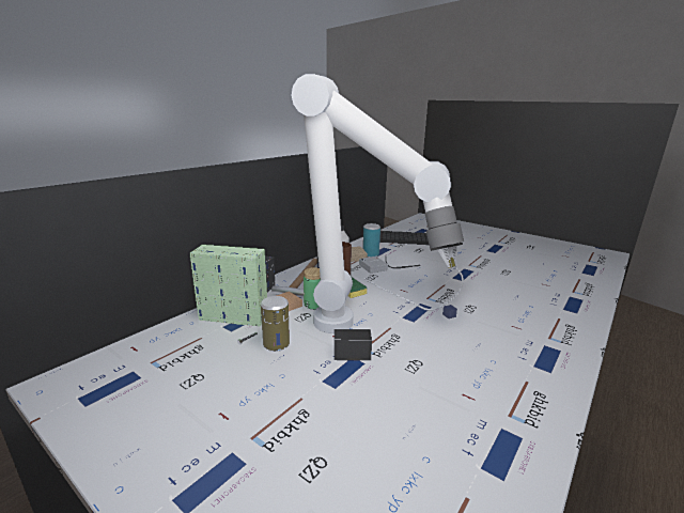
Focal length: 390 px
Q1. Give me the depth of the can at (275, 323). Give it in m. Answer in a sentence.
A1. The distance between the lens and the can at (275, 323) is 0.93m.

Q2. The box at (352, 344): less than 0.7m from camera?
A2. No

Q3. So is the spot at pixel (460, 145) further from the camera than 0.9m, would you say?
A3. Yes

